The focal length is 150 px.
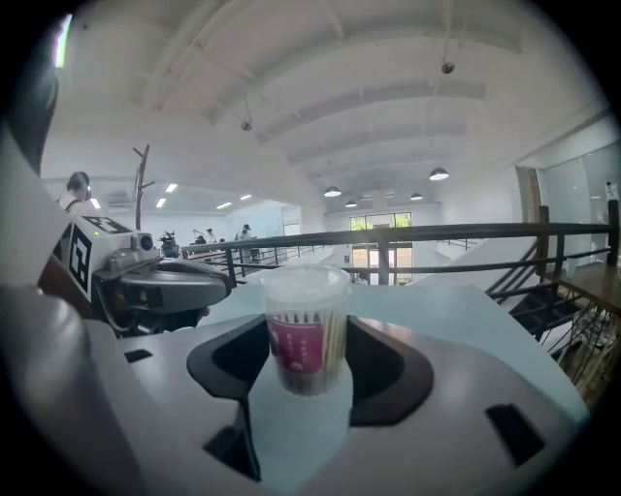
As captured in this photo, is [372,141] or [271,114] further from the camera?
[372,141]

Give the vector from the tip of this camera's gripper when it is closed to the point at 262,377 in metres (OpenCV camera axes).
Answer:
(-0.095, 0.234, 0.137)

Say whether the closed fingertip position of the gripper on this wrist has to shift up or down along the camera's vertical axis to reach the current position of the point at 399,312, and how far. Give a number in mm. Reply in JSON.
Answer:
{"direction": "down", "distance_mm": 183}

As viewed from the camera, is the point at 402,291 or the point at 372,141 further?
the point at 372,141

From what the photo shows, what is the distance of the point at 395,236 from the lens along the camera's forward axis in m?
0.728

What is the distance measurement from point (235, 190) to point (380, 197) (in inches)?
224.19

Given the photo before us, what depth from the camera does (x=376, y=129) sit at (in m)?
3.227

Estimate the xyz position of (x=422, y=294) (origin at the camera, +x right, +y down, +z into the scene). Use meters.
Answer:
(0.485, 0.213, 0.522)

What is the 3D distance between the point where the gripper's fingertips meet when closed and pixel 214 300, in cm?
8.0

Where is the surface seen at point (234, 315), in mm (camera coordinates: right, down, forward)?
(-299, 280, 511)

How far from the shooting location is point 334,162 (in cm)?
488.3

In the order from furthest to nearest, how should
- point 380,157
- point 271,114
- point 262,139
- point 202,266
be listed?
point 380,157 → point 262,139 → point 271,114 → point 202,266

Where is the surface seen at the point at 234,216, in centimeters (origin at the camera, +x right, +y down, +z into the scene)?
(-330.2, -124.2, 595.1)

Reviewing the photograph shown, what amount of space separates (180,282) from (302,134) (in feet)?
15.410

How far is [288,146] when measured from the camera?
13.491 feet

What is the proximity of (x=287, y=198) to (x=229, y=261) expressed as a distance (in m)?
4.341

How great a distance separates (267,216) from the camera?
5964mm

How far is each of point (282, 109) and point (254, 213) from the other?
13.738 feet

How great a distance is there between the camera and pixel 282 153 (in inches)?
175.69

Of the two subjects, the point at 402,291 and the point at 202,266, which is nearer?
the point at 202,266

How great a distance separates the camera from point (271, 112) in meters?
2.631

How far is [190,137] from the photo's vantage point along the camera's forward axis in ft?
6.929

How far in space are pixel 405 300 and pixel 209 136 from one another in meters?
4.199

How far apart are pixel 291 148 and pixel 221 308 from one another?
499.3 centimetres

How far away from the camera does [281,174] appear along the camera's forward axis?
4.780 m

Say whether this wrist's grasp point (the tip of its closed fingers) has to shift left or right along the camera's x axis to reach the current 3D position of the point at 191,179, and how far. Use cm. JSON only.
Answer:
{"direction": "left", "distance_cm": 253.5}

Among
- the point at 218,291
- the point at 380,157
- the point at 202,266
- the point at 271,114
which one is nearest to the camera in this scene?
the point at 218,291
